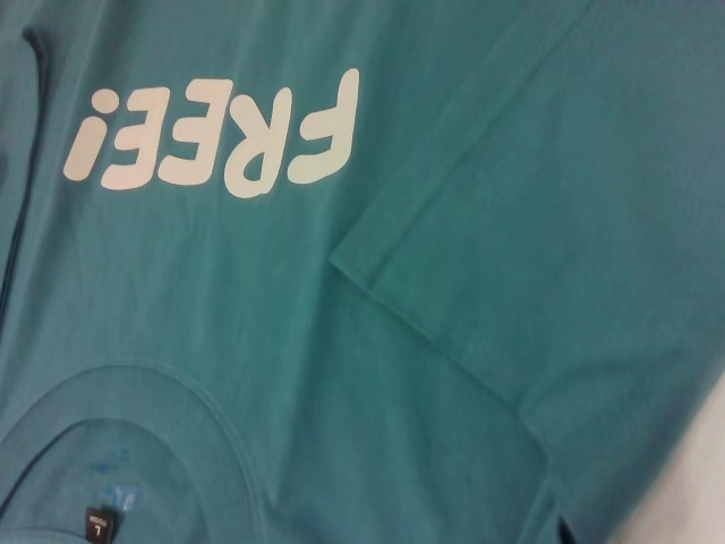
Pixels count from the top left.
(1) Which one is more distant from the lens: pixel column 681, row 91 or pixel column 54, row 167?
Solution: pixel column 54, row 167
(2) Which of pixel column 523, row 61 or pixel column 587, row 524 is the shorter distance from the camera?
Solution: pixel column 587, row 524
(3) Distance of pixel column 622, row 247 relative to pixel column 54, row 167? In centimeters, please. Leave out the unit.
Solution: 29.0
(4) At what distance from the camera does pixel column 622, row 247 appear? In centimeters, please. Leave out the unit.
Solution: 21.3
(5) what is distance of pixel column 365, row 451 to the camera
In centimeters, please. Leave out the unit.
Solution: 24.0
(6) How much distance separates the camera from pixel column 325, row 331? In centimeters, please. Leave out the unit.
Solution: 26.0
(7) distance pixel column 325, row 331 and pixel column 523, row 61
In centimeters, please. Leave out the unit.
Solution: 12.2
